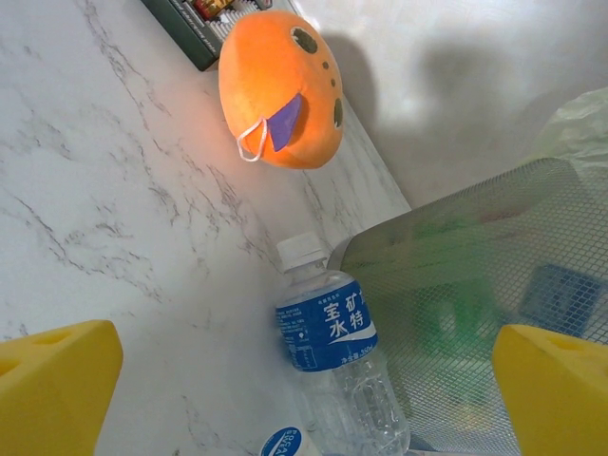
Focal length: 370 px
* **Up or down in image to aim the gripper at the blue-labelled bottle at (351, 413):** down
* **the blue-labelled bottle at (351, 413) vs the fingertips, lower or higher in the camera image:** lower
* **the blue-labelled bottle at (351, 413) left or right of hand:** right
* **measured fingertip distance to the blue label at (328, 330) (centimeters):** 15
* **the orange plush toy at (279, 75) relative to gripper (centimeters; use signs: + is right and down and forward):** [-2, -4, +19]
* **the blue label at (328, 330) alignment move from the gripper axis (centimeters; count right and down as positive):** [+1, +10]
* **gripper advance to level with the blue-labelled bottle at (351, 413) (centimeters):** 8
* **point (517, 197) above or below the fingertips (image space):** above
